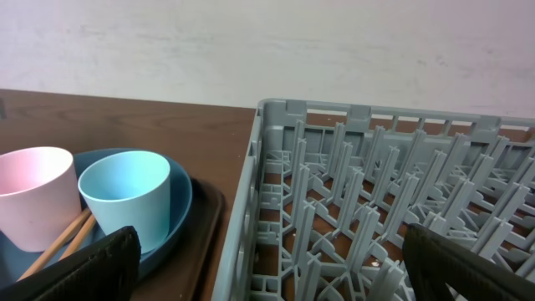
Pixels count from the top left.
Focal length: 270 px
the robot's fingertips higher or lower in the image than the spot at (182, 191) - lower
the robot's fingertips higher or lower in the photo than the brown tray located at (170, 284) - higher
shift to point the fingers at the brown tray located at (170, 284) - left 87 millimetres, down 143 millimetres
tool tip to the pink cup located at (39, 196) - 232 millimetres
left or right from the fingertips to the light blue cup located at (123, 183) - left
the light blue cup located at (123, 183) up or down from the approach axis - down
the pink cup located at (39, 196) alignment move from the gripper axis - left 191 millimetres, down 60 millimetres
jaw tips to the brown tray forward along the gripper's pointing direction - 100 millimetres
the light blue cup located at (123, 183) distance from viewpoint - 278 millimetres
